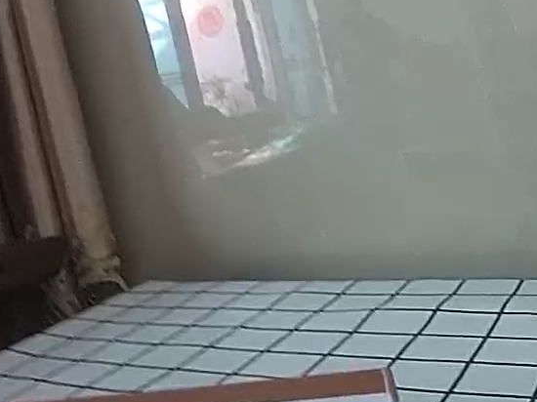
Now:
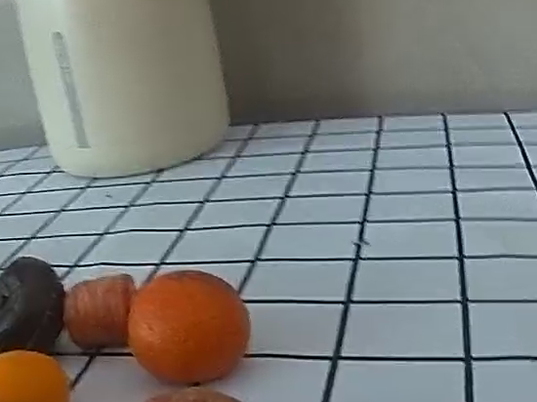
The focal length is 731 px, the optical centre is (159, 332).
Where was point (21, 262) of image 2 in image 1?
out of view
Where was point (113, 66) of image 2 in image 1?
out of view
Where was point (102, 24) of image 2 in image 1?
out of view
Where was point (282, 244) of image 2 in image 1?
out of view
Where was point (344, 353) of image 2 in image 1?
out of view
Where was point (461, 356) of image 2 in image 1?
out of view
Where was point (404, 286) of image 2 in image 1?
out of view
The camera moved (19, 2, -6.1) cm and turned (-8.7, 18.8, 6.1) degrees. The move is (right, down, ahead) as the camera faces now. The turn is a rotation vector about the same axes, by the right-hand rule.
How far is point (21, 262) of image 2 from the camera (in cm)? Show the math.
In image 1: out of view, so can't triangulate
Estimated depth ≈ 29.3 cm
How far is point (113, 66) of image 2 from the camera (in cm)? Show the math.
In image 1: out of view, so can't triangulate
Estimated depth ≈ 44.6 cm
